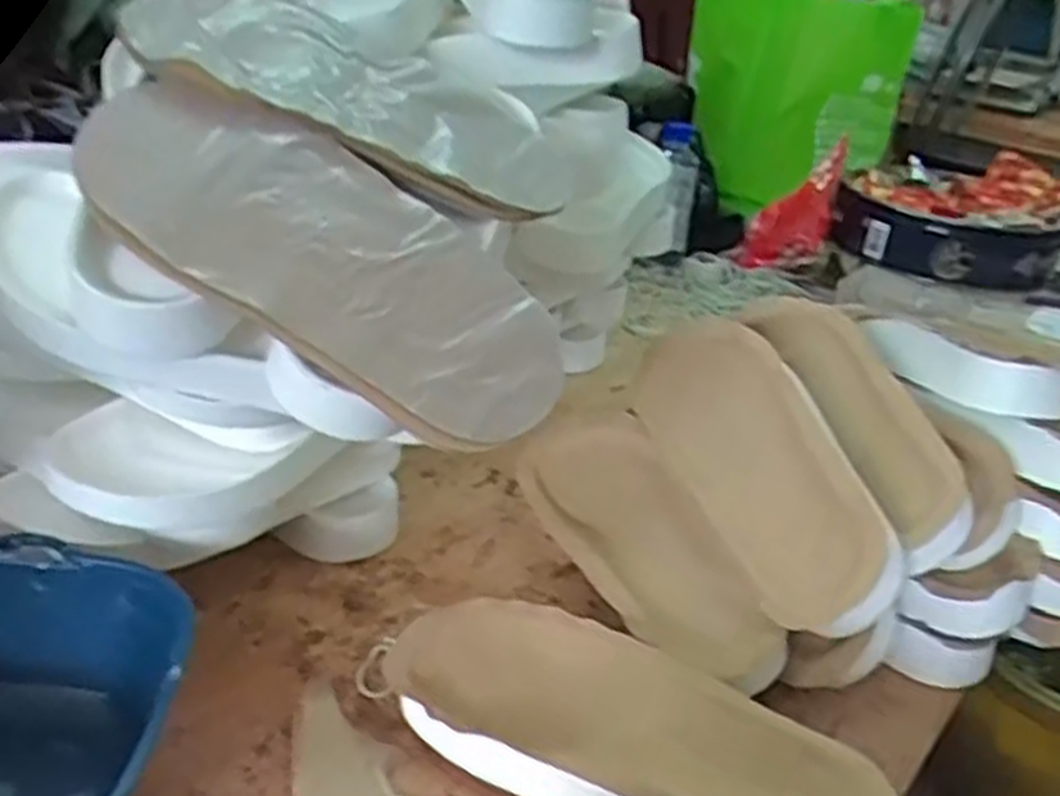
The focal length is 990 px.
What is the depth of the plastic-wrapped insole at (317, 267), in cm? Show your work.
Edges: (93, 110), (553, 407)
True size ≈ 24.9 cm
Size in pixels = sqrt((553 - 93)^2 + (407 - 110)^2) = 548 px
Distance from the camera = focal length * true size / size in pixels = 990 * 24.9 / 548 = 45.0 cm
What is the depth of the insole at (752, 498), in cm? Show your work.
Edges: (672, 330), (869, 626)
True size ≈ 20.9 cm
Size in pixels = sqrt((869 - 672)^2 + (626 - 330)^2) = 356 px
Distance from the camera = focal length * true size / size in pixels = 990 * 20.9 / 356 = 58.1 cm
